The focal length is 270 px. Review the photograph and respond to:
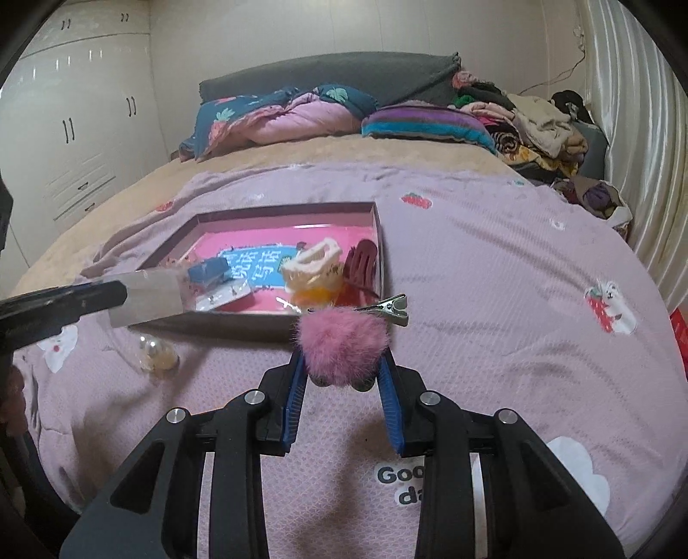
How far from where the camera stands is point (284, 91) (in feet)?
3.734

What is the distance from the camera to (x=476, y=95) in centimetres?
123.1

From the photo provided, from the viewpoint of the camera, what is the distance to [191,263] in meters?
0.287

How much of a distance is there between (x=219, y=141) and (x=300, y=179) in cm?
92.9

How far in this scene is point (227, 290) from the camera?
10.35 inches

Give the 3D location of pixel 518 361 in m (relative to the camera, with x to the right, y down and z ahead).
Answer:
(0.146, 0.066, 0.177)

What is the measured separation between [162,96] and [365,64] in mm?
2094

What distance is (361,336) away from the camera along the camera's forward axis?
0.342ft

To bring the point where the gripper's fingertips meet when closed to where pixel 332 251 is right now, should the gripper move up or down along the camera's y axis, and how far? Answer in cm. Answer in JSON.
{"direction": "up", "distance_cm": 6.6}

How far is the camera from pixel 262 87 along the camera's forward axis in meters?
1.631

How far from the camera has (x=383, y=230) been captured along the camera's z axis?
1.190 feet

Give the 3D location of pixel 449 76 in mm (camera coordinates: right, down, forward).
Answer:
(804, -1534, 1392)

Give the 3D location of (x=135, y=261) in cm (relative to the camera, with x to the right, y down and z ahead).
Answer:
(-36.7, -3.7, 36.3)

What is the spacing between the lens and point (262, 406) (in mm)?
72

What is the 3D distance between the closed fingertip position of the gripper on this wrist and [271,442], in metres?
0.071

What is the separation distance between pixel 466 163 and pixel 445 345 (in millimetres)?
717

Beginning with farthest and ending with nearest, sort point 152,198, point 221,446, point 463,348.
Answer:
point 152,198
point 463,348
point 221,446

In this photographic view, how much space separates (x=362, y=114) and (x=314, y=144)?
1.138 ft

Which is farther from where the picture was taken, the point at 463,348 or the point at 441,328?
the point at 441,328

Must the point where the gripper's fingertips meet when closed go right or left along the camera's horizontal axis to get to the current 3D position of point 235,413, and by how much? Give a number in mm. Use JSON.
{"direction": "left", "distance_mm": 33}

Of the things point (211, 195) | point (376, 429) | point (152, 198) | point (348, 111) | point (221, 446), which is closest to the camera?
point (221, 446)

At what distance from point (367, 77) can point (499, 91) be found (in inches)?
38.83

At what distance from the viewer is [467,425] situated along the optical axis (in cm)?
6.5

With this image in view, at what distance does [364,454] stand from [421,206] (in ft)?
1.253

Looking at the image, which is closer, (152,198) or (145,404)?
(145,404)

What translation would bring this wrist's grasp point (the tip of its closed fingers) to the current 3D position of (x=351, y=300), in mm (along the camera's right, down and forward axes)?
(8, -19, 124)

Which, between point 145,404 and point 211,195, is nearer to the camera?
point 145,404
